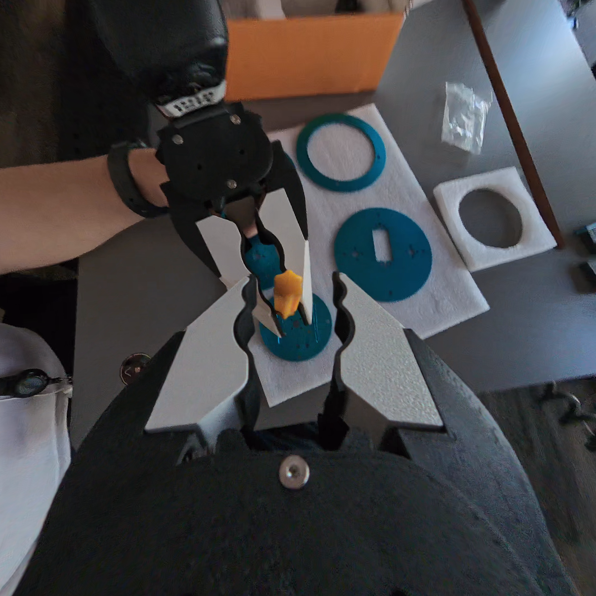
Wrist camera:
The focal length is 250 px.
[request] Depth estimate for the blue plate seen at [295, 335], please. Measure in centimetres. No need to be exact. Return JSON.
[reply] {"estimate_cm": 27}
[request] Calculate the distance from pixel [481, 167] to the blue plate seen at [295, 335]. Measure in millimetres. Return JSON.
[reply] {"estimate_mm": 345}
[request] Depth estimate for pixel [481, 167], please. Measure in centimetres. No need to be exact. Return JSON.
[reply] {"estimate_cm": 34}
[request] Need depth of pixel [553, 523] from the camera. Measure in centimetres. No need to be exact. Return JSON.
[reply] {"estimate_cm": 87}
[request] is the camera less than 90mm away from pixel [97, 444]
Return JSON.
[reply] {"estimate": true}
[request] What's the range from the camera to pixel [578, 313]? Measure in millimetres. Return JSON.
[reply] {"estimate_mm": 306}
